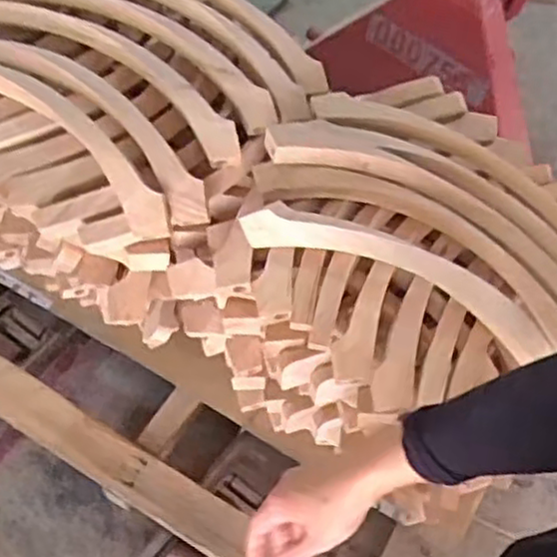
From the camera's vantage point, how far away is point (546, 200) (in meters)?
1.04

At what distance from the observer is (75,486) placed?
1321 mm

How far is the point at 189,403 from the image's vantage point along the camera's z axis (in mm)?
1298

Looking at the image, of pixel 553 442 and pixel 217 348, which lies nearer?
pixel 553 442

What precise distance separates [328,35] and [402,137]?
68.3cm

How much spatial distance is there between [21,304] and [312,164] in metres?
0.67

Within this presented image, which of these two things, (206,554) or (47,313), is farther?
(47,313)

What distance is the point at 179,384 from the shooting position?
1.30 meters

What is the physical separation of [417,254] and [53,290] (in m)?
0.69

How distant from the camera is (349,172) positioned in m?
1.01

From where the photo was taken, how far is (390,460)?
52.3 cm

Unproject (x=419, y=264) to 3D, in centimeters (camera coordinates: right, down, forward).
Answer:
(18.1, -1.8, 92.6)

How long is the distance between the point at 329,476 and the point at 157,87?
687 millimetres

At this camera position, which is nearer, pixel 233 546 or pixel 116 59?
pixel 116 59

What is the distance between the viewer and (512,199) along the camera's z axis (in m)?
1.02

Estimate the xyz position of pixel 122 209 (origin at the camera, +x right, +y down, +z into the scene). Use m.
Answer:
(-0.199, -0.088, 0.978)

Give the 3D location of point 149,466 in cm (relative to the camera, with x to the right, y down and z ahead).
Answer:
(-21.4, 31.5, 123.8)

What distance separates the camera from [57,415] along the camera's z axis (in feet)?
4.15

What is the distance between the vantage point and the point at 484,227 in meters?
0.98

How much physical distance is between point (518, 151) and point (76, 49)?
66.1 cm

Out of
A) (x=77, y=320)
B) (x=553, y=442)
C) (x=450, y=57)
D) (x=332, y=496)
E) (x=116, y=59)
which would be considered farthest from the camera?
(x=450, y=57)

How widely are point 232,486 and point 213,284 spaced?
443mm

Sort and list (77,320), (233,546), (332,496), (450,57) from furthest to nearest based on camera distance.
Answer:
(450,57)
(77,320)
(233,546)
(332,496)
